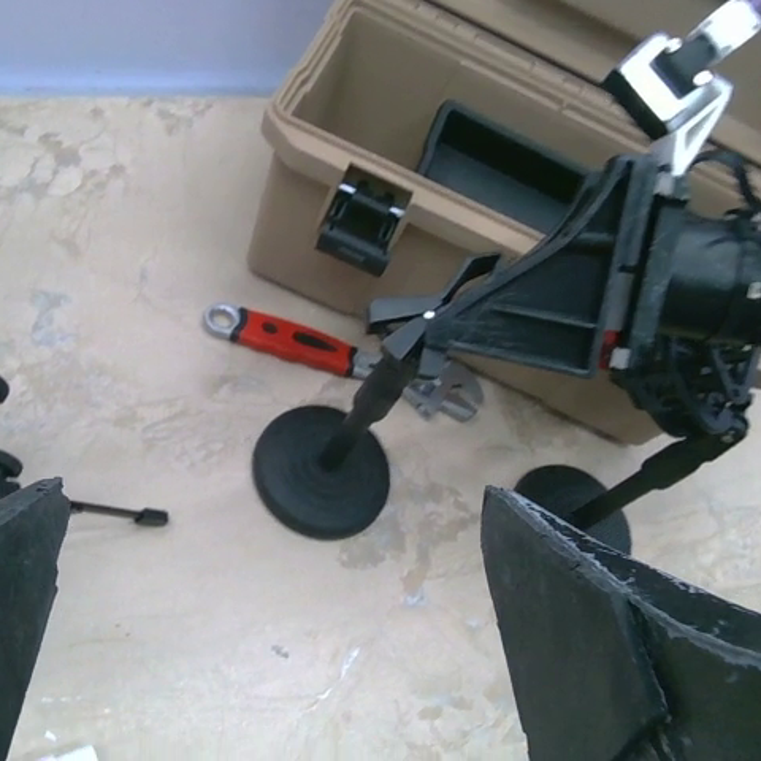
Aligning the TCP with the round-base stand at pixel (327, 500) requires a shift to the right.
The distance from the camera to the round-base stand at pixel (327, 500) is 511 mm.
